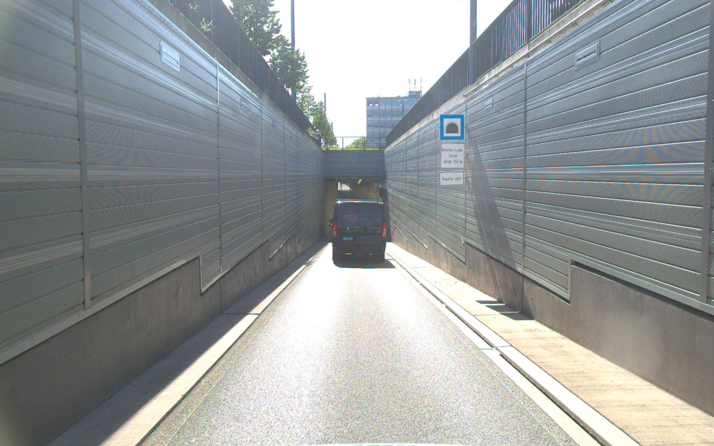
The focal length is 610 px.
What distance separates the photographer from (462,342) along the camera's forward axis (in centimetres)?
773

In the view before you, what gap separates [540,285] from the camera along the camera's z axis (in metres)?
9.02

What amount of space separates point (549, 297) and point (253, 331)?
4188 mm

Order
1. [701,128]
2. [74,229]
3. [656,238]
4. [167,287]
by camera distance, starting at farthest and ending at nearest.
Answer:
[167,287]
[656,238]
[701,128]
[74,229]

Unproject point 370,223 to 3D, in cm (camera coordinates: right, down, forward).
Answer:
(48, 1, 2201)

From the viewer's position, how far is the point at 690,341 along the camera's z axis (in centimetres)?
504

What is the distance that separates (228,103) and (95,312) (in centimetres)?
594

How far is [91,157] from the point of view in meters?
4.68

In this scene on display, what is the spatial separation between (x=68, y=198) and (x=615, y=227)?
528 cm

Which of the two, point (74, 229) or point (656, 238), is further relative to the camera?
point (656, 238)

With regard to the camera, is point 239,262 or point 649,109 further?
point 239,262

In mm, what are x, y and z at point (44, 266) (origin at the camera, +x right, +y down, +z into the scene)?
(-2046, 274, 3997)

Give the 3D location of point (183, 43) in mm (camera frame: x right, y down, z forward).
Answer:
(-2120, -2086, 7394)

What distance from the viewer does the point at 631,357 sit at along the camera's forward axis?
6128 mm

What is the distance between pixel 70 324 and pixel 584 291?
18.7 feet

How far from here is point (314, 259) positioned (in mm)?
23026

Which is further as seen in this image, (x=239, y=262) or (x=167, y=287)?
(x=239, y=262)

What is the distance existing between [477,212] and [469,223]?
58 cm

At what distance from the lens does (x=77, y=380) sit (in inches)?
175

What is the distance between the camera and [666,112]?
212 inches

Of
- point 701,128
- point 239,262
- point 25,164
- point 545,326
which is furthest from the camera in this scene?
point 239,262

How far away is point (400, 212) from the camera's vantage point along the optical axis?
33.9 m

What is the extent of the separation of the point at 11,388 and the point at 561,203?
663cm
